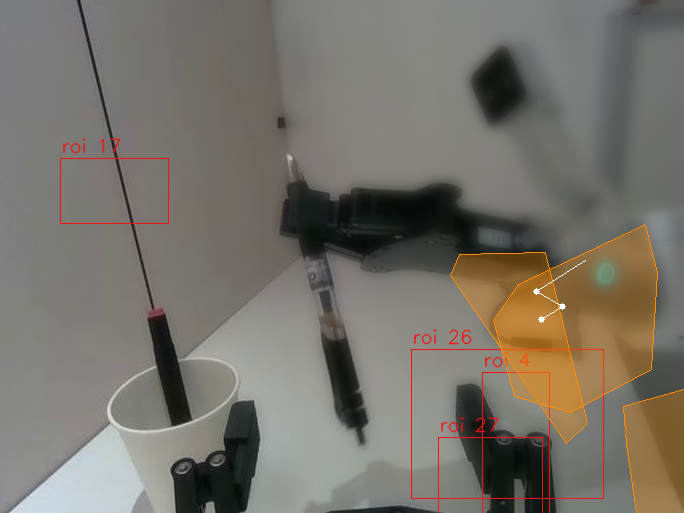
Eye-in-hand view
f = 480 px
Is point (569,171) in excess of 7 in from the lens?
Yes.

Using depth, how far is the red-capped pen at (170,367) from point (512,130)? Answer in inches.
11.6 in.

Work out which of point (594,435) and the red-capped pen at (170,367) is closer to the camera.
The red-capped pen at (170,367).

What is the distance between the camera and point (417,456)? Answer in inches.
16.7 in.

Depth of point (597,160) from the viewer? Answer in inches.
28.4 in.

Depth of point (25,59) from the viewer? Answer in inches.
15.4 in.

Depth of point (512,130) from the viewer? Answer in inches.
13.0 in.

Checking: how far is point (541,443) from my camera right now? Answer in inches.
6.1 in.

